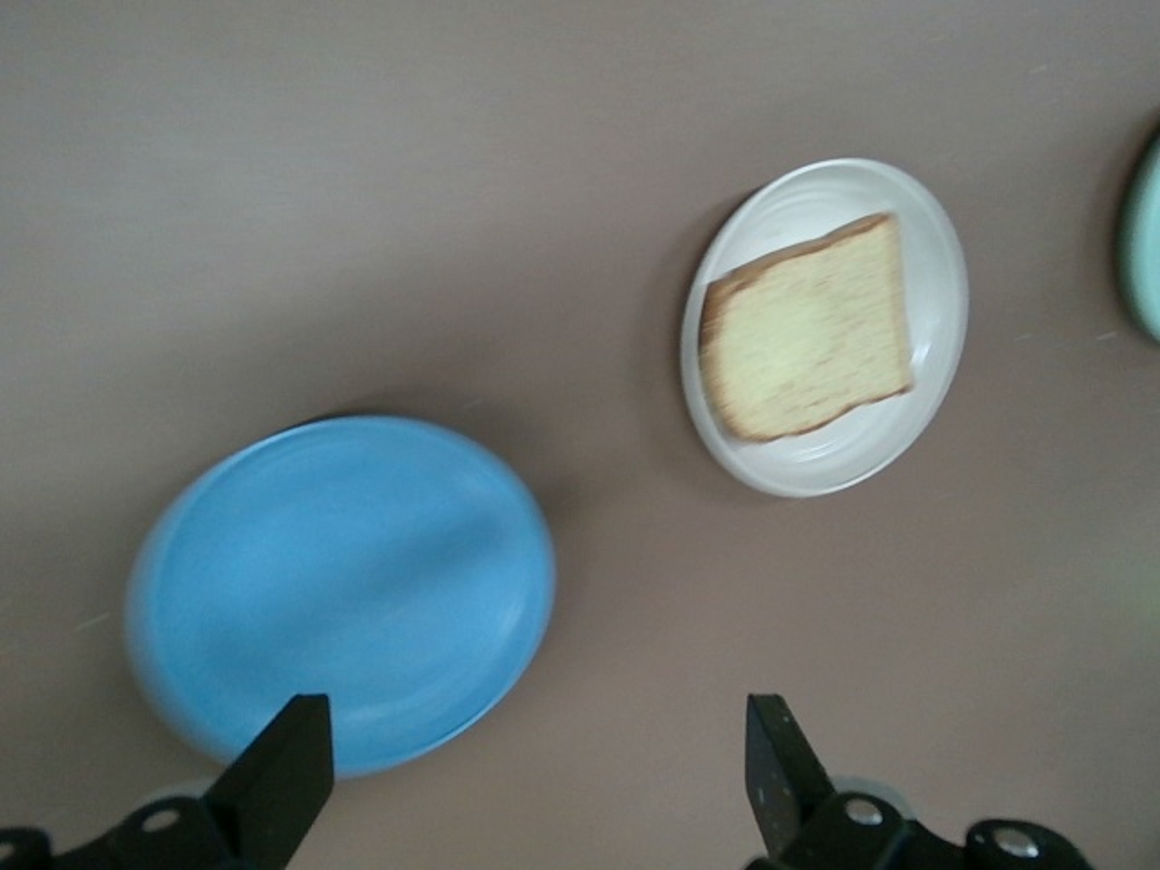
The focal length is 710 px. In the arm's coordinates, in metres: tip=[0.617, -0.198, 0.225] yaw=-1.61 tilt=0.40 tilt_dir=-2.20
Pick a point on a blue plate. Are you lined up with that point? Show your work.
Blue plate: at (359, 560)
Going straight down, the gripper lands at: (424, 447)
Gap right in the image ~ -0.039 m
Gap up in the image ~ -0.062 m
Image right, in the arm's axes = (cos(yaw), sin(yaw)) = (cos(-1.61), sin(-1.61)) = (-0.039, -0.999)
Image up, in the arm's axes = (-sin(yaw), cos(yaw)) = (0.999, -0.039)
Move = gap right * image right + gap up * image up = -0.039 * (-0.039, -0.999) + (-0.062) * (0.999, -0.039) = (-0.060, 0.041) m
Goal = tip + move = (0.617, -0.198) + (-0.060, 0.041) = (0.557, -0.157) m
Distance to move = sqrt((-0.060)**2 + 0.041**2) = 0.073 m
Lined up (within 0.02 m)? 0.073 >= 0.02, so no
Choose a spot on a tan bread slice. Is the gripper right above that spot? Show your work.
Tan bread slice: at (803, 327)
Going straight down, the gripper lands at: (424, 447)
Gap right in the image ~ 0.229 m
Gap up in the image ~ 0.046 m
Image right, in the arm's axes = (cos(yaw), sin(yaw)) = (cos(-1.61), sin(-1.61)) = (-0.039, -0.999)
Image up, in the arm's axes = (-sin(yaw), cos(yaw)) = (0.999, -0.039)
Move = gap right * image right + gap up * image up = 0.229 * (-0.039, -0.999) + 0.046 * (0.999, -0.039) = (0.037, -0.231) m
Goal = tip + move = (0.617, -0.198) + (0.037, -0.231) = (0.654, -0.429) m
Distance to move = sqrt(0.037**2 + (-0.231)**2) = 0.234 m
Lined up (within 0.02 m)? 0.234 >= 0.02, so no
